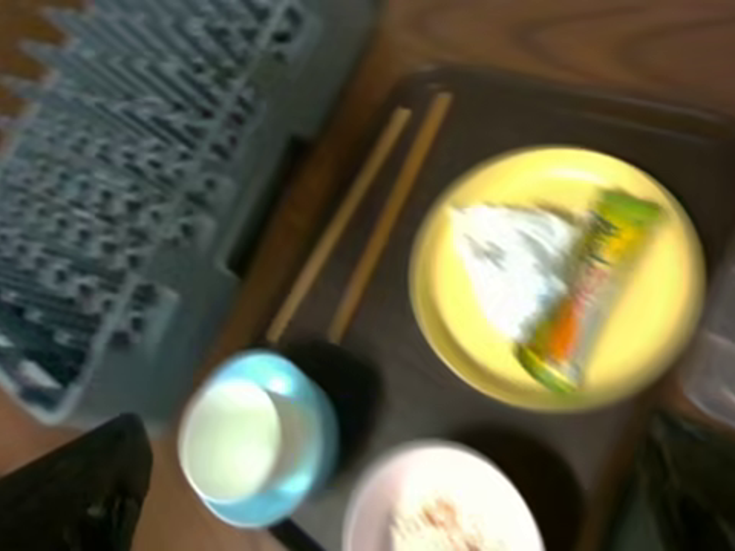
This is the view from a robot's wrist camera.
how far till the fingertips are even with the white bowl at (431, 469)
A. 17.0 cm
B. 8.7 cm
A
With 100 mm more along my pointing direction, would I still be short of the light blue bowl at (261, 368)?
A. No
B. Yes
B
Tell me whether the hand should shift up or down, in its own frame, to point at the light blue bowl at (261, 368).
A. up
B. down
B
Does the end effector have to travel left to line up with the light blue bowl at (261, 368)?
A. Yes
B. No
A
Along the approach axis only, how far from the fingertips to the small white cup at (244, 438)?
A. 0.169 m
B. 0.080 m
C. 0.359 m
A
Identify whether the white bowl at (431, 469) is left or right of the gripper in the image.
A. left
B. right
B
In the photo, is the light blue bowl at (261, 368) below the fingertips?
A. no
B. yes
A
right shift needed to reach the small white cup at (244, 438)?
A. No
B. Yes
A
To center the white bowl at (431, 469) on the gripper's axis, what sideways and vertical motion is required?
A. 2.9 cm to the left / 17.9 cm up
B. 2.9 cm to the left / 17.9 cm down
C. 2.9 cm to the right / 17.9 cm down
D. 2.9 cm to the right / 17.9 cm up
C
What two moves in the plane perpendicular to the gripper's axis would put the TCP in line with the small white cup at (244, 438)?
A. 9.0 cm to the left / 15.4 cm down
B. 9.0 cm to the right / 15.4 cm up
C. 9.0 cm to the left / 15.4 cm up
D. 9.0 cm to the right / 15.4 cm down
A
